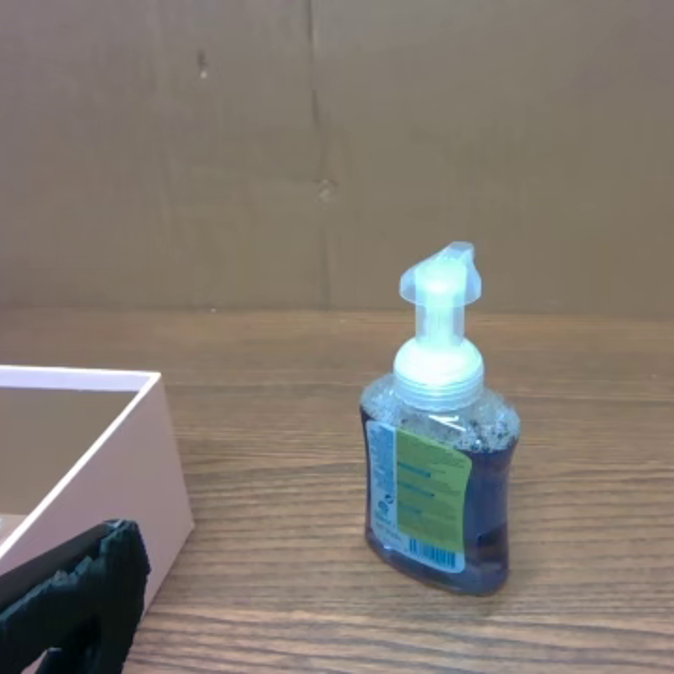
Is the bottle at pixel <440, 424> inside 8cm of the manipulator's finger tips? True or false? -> False
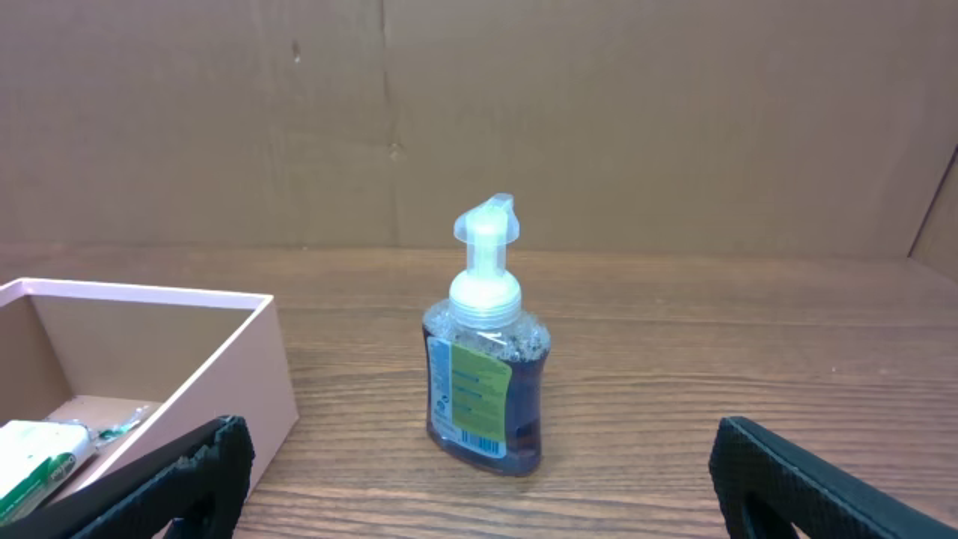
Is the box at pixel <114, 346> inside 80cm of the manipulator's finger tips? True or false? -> True
